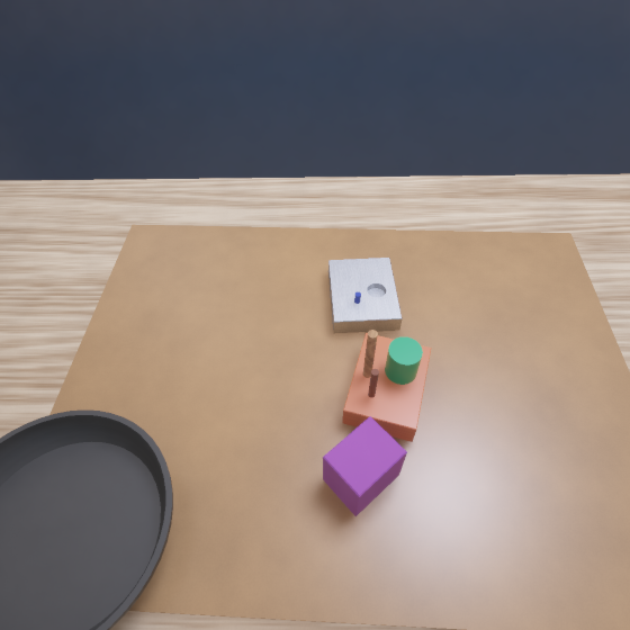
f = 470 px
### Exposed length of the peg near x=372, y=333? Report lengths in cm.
about 4.5 centimetres

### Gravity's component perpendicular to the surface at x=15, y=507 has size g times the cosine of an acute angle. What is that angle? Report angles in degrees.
about 0°

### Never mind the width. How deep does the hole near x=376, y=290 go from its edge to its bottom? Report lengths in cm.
about 0.6 centimetres

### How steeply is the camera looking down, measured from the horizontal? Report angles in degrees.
about 52°

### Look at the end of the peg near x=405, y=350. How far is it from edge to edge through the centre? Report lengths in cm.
about 2.1 centimetres

